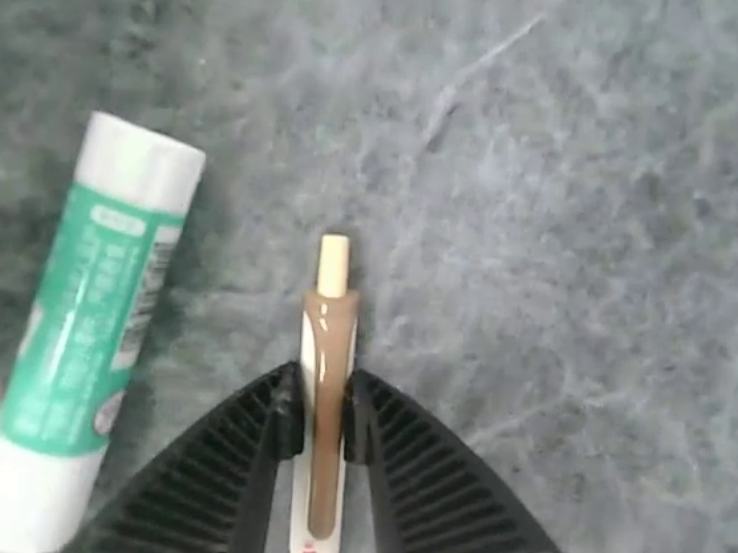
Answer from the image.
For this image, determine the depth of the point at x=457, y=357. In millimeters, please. Looking through the camera, the point at x=457, y=357 is about 127 millimeters away.
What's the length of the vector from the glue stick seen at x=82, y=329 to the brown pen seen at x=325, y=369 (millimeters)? From the glue stick seen at x=82, y=329 to the brown pen seen at x=325, y=369 it is 43 millimeters.
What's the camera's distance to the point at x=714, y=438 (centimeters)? From the lens, the point at x=714, y=438 is about 13.4 centimeters away.
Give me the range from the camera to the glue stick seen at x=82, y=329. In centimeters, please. The estimated depth of the glue stick seen at x=82, y=329 from the camera is 10.3 centimeters.
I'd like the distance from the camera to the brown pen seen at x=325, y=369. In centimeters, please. The brown pen seen at x=325, y=369 is at a depth of 11.5 centimeters.
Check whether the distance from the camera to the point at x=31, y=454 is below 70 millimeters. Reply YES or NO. NO
